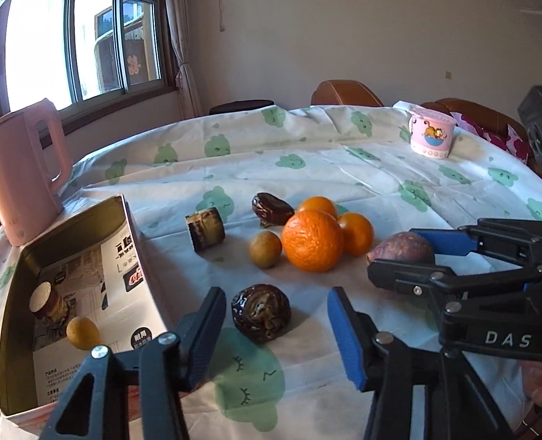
The additional distance from the camera to pixel 255,112, beyond pixel 278,209, is 0.206 metres.
The estimated depth of pixel 340,246 from the camera is 0.160 metres.
From pixel 255,112 to pixel 297,299 it is 0.373 metres.
As far as I can tell, pixel 272,295 is 0.139 metres from the camera.
Taking pixel 297,299 as the reference, pixel 241,271 is farther away by 0.025 metres.
In the real scene, pixel 241,271 and pixel 278,209 are separated by 0.066 metres, point to point.
The z-distance from the camera to pixel 292,299 is 0.158 metres.
The real-world distance between pixel 340,246 and pixel 272,295 is approximately 0.059 metres.
